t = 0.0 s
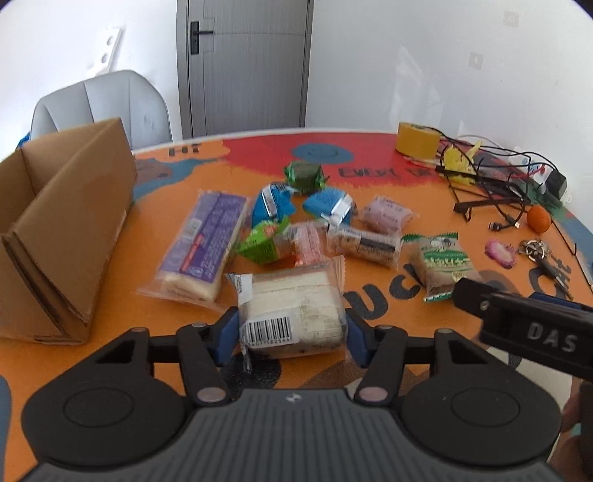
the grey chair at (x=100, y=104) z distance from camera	62.1 cm
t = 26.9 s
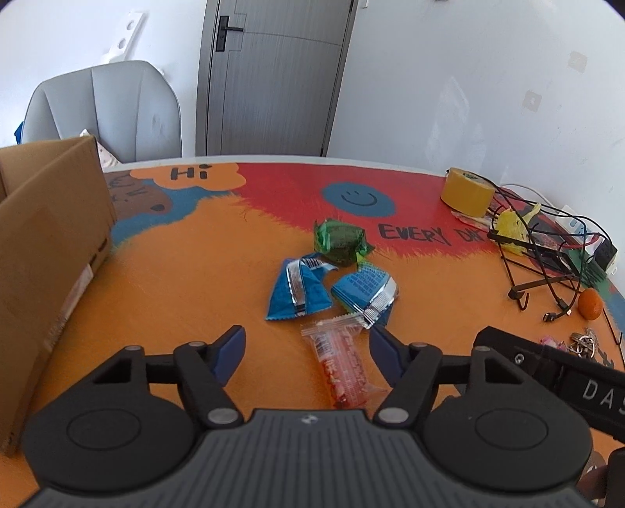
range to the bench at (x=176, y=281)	20.0 cm
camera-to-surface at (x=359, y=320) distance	18.0 cm
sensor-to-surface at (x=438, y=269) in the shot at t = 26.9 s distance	26.5 cm
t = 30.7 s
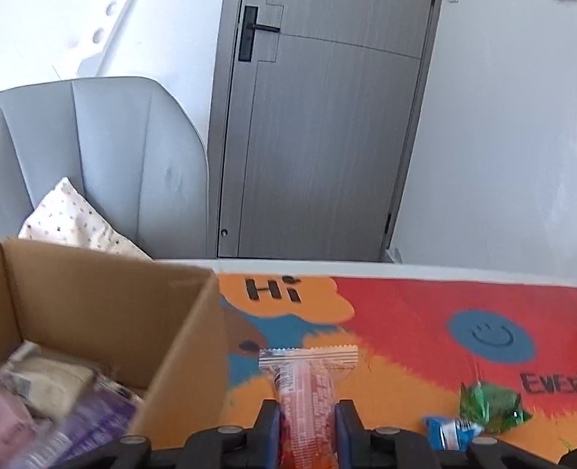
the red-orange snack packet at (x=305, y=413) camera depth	13.2 cm
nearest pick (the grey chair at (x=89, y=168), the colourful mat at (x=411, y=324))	The colourful mat
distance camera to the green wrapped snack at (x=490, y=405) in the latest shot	25.6 cm
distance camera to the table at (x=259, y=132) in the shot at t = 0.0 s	47.1 cm
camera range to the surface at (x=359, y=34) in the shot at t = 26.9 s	127.0 cm
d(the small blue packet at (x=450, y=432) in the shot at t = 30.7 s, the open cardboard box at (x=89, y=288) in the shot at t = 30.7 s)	23.6 cm
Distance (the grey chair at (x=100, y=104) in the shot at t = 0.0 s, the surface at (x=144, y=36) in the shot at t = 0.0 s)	100.9 cm
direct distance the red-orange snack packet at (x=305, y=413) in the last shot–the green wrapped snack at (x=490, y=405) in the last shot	18.7 cm
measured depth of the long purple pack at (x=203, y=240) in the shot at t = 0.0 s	19.0 cm
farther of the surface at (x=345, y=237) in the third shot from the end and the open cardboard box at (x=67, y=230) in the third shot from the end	The surface at (x=345, y=237) in the third shot from the end
